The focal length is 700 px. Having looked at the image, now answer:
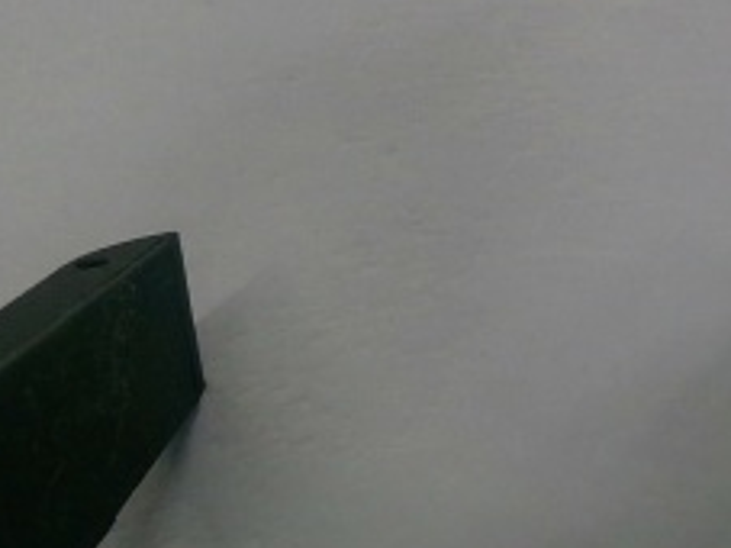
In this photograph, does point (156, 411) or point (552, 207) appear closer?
point (156, 411)

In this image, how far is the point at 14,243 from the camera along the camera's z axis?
11.6cm

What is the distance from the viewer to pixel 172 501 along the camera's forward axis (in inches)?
3.78

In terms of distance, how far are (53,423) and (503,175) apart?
0.070m

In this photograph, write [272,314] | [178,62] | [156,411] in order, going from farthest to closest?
[178,62], [272,314], [156,411]

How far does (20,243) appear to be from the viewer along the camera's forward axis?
0.115m

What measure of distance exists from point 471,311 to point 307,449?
0.097ft

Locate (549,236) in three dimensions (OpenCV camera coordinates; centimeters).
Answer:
(2.8, -0.6, 10.3)

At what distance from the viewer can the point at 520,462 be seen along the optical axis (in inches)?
3.58

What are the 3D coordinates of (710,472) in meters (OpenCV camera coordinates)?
(0.046, 0.026, 0.086)

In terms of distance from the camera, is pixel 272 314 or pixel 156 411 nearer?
pixel 156 411

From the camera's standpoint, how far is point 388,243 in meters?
0.107

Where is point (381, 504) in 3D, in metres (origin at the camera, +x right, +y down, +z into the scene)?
(0.002, 0.030, 0.092)

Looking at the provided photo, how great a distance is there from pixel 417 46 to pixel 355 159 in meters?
0.025

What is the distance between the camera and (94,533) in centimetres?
7.3

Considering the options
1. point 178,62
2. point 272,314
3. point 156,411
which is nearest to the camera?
point 156,411

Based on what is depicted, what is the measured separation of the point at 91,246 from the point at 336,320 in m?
0.039

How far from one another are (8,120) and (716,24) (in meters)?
0.121

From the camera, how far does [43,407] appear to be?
0.067 metres

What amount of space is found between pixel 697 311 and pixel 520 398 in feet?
0.096

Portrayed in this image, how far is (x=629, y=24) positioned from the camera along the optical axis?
11.8 centimetres

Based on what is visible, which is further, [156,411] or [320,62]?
[320,62]

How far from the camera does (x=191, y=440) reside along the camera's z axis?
0.325 ft
